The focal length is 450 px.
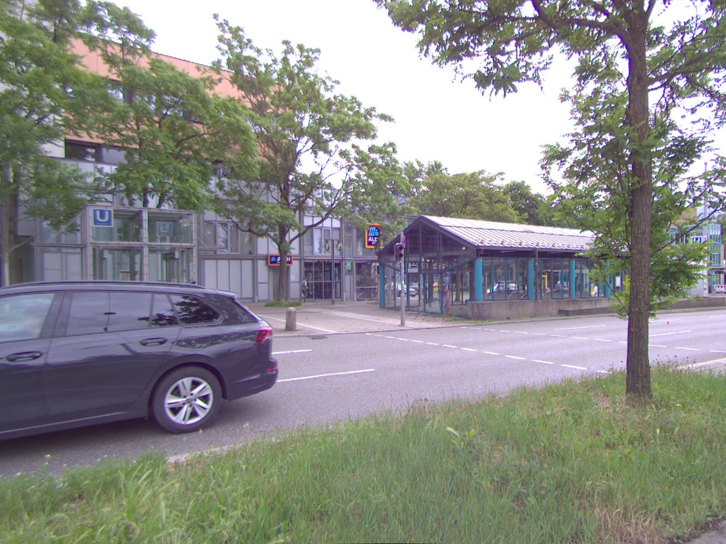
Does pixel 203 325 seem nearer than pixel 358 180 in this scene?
Yes

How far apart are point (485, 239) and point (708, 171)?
1460cm

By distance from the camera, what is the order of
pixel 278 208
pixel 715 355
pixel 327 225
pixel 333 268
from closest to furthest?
pixel 715 355, pixel 278 208, pixel 333 268, pixel 327 225

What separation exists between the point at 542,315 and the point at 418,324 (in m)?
6.90

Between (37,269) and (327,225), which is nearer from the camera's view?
(37,269)

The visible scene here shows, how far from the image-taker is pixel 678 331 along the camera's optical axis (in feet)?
40.5

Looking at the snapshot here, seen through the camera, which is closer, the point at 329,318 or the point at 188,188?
the point at 188,188

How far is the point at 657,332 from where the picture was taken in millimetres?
12120

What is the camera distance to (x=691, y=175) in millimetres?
4538

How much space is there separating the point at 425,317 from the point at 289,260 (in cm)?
1530

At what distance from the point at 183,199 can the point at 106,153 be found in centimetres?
1899

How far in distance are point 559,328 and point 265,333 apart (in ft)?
37.5

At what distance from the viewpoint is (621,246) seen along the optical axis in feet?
14.3

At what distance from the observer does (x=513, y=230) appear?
22.6m

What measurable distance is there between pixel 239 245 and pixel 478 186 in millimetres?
16569

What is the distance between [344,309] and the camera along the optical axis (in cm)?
2144

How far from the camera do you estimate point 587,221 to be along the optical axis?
493cm

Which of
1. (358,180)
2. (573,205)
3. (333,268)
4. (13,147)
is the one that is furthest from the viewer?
(333,268)

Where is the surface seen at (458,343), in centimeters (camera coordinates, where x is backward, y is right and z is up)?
(-1057, 230, -166)

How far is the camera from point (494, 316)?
18.7m

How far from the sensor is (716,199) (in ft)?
13.1

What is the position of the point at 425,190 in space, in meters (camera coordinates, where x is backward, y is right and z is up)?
(-31.63, 4.47, 5.55)

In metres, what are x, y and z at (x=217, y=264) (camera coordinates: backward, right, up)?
(-28.80, -9.11, 0.48)
